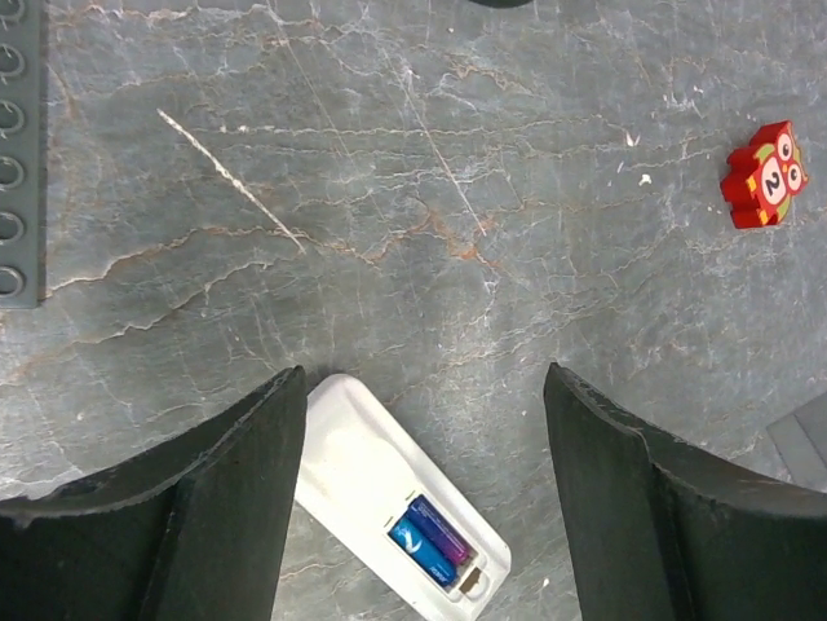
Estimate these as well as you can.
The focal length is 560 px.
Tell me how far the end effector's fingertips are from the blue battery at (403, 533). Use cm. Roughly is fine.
11 cm

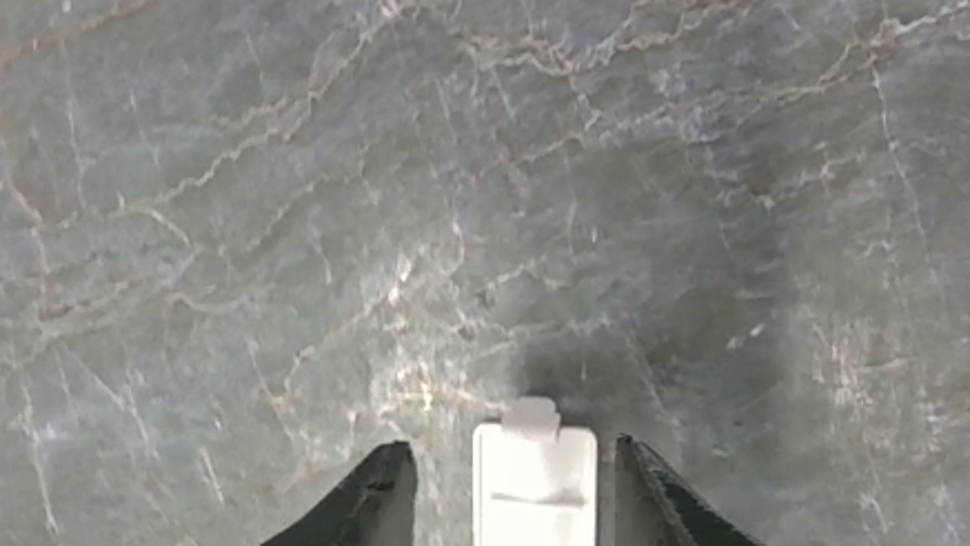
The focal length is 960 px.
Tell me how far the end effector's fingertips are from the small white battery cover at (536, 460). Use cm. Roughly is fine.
4 cm

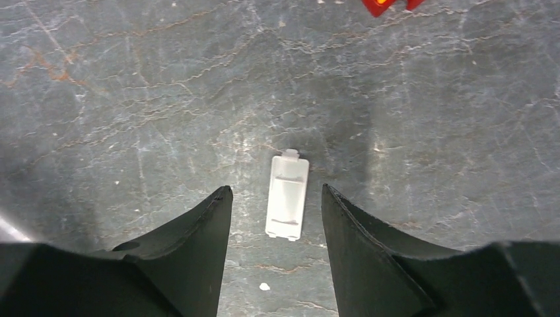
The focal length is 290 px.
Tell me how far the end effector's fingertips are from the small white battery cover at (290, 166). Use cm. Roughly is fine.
4 cm

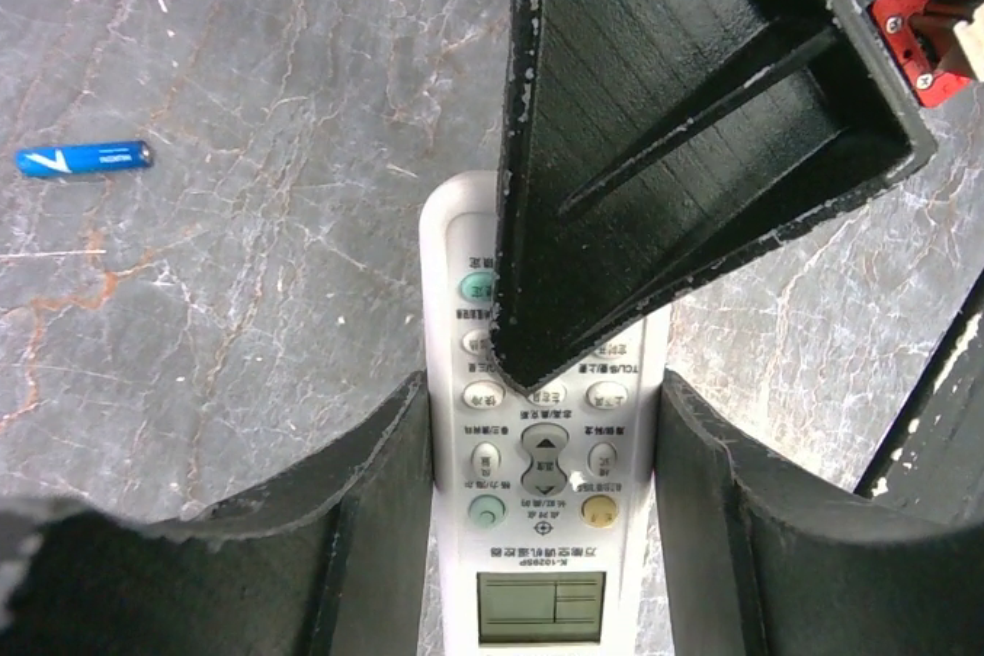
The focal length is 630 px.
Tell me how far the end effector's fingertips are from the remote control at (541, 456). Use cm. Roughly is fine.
2 cm

